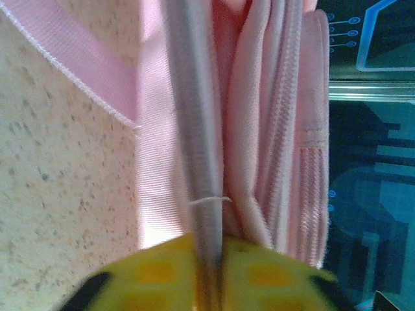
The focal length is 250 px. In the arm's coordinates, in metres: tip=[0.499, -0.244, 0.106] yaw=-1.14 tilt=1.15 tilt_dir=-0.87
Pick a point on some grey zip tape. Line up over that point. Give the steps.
Grey zip tape: at (195, 129)
Going straight down, the gripper lands at: (57, 203)
Gap right in the picture ≈ -0.008 m (measured in the arm's xy plane; from this camera angle, the point appears right of the landing spot)
Gap up in the picture ≈ 0.044 m
Picture right, in the arm's axes = (cos(yaw), sin(yaw)) = (cos(-1.14), sin(-1.14)) = (0.418, -0.909)
Picture up, in the arm's axes = (-sin(yaw), cos(yaw)) = (0.909, 0.418)
Move = gap right * picture right + gap up * picture up = -0.008 * (0.418, -0.909) + 0.044 * (0.909, 0.418) = (0.037, 0.026) m
Goal = tip + move = (0.499, -0.244) + (0.037, 0.026) = (0.536, -0.218) m
Length of the move = sqrt(0.037^2 + 0.026^2) = 0.045 m
Lined up before the move (within 0.02 m)? 0.045 >= 0.02, so no
